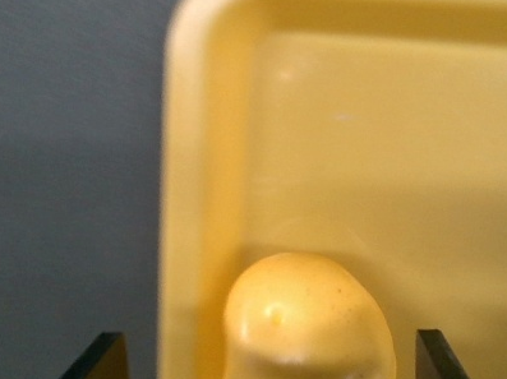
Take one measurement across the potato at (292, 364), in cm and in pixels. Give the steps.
Physical size ≈ 6.3 cm
Edges: (225, 364), (396, 364)
Size in the image = 396 - 225 = 171 px
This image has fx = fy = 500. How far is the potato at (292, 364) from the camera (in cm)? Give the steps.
Depth = focal length × physical size / size in the image = 500 × 6.3 / 171 = 18.4 cm
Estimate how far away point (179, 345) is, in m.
0.193
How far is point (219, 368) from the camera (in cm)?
20.1
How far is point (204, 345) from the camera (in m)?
0.195
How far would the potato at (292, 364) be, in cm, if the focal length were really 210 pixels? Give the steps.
Depth = focal length × physical size / size in the image = 210 × 6.3 / 171 = 7.7 cm
